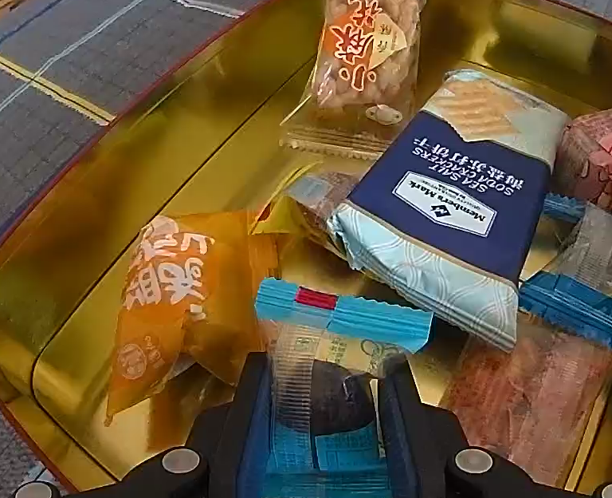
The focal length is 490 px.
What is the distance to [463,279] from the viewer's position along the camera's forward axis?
4.93 inches

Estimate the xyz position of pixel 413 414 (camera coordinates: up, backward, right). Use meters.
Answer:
(-0.033, -0.091, 0.021)

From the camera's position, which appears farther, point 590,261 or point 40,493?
point 590,261

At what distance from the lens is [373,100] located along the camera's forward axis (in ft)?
0.617

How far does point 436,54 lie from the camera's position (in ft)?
0.760

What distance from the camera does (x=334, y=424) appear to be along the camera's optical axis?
0.110 metres

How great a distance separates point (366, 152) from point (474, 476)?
0.485ft

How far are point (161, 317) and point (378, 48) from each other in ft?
0.439

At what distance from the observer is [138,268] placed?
0.134 meters

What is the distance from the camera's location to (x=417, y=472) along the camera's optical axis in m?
0.076

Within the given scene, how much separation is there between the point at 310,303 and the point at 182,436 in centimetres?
6.5

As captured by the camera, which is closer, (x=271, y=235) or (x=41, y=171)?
(x=271, y=235)

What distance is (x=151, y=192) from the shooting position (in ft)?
0.603

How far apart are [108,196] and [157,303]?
0.190ft

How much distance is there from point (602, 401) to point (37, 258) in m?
0.180

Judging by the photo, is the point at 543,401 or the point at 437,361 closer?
the point at 543,401

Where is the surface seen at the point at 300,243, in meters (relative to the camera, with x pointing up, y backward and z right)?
(0.002, -0.173, -0.002)

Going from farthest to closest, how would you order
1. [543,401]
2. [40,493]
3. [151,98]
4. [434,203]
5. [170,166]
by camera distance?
[170,166]
[151,98]
[434,203]
[543,401]
[40,493]

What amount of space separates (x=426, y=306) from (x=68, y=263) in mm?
120

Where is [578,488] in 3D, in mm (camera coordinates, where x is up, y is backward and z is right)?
(-69, -112, 77)

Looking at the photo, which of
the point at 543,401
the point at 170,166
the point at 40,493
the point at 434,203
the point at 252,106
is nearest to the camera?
the point at 40,493

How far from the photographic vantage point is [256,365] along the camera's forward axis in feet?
0.355

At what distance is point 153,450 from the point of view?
5.56 inches
